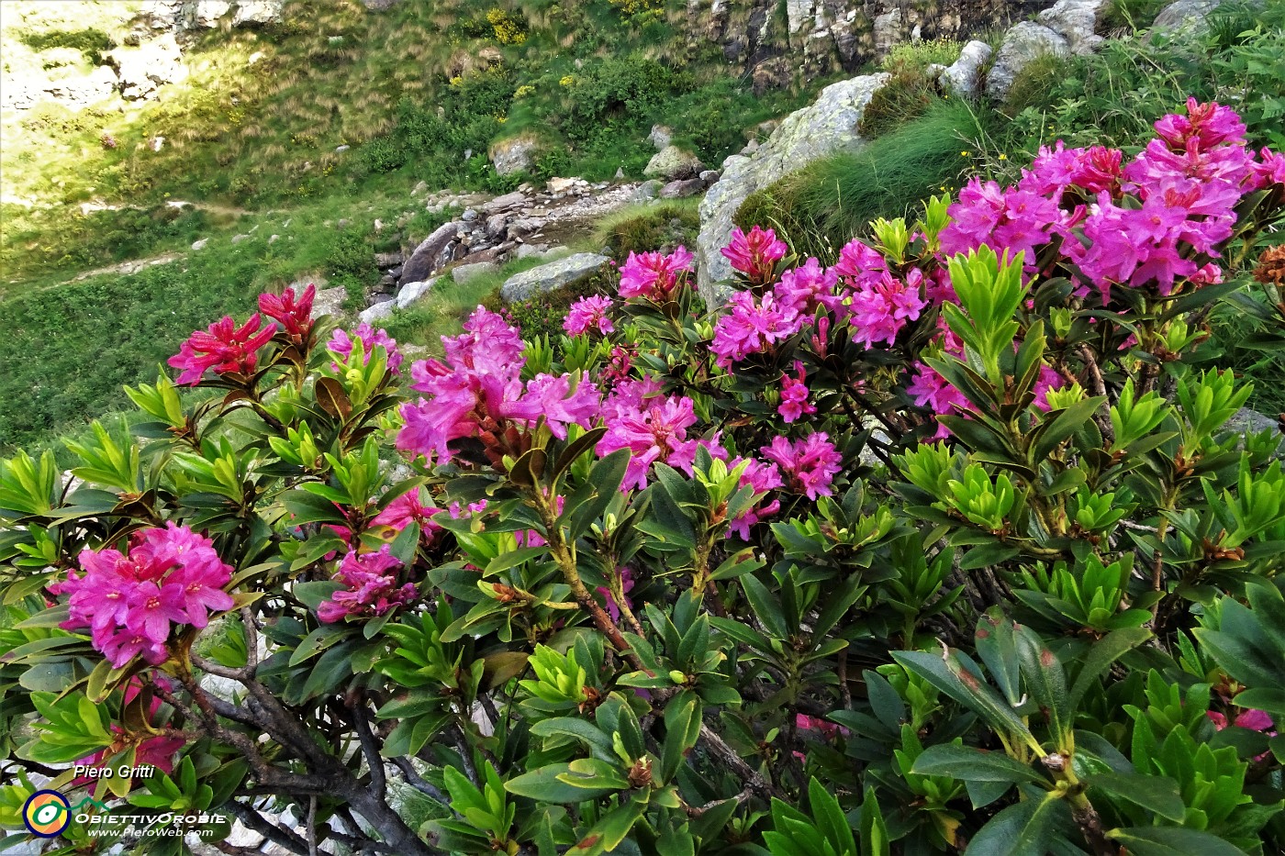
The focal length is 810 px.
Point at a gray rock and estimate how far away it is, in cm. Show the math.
Pixel: (776, 163)
Opposite edges: (697, 279), (879, 73)
Apparent size = √((879 − 697)² + (279 − 73)²) = 275 px
Actual size ≈ 85.0 cm
Distance = focal length × actual size / apparent size = 810 × 85.0 / 275 = 250.4 cm
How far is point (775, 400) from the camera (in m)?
0.888
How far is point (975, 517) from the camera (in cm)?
63.9
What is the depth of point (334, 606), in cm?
71.4
